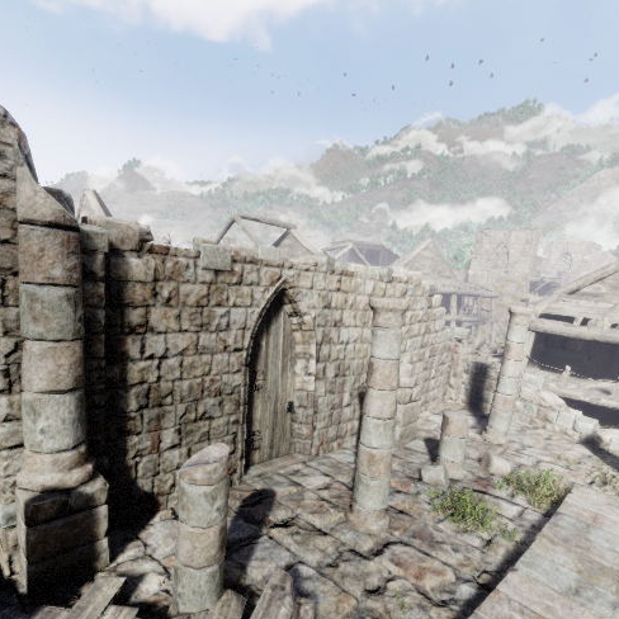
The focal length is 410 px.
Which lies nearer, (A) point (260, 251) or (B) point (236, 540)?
(B) point (236, 540)

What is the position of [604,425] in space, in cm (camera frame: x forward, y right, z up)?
(1542, 1071, -433)

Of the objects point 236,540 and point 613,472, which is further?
point 613,472

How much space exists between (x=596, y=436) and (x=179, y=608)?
13388 millimetres

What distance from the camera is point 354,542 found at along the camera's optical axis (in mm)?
6437

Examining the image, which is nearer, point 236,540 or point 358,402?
point 236,540

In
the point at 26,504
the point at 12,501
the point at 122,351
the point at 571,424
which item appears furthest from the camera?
the point at 571,424

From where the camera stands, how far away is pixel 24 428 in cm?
470

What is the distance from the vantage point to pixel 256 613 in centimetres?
410

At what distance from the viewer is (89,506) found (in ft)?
16.4

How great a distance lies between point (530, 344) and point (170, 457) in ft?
48.0

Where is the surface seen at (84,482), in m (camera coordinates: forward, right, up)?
(4.99, -2.99, -2.30)

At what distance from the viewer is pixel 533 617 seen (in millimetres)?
4912

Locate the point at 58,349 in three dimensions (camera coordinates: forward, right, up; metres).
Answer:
(4.69, -3.06, -0.50)

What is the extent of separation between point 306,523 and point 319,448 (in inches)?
114

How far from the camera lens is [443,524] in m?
7.30

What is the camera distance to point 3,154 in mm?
4351

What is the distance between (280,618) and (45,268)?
4.71m

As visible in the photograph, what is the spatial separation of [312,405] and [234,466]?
2352mm

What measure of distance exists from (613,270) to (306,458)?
14.6m

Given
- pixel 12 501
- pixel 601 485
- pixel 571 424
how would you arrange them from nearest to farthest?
pixel 12 501 < pixel 601 485 < pixel 571 424

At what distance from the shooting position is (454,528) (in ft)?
23.7

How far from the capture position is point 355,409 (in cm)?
1076
